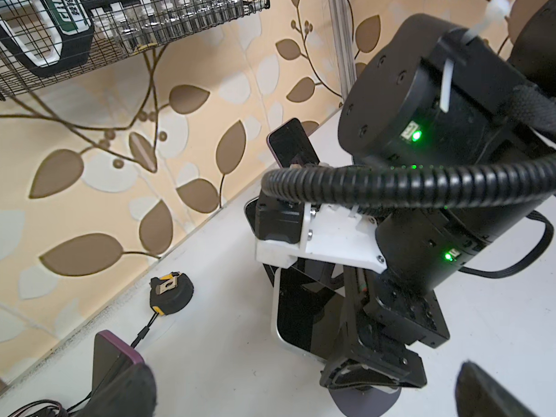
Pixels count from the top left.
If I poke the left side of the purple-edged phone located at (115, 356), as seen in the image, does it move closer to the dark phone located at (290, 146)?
Yes.

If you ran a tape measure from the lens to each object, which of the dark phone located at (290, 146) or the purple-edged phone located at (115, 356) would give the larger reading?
The dark phone.

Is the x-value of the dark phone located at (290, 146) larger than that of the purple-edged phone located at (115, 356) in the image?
Yes.

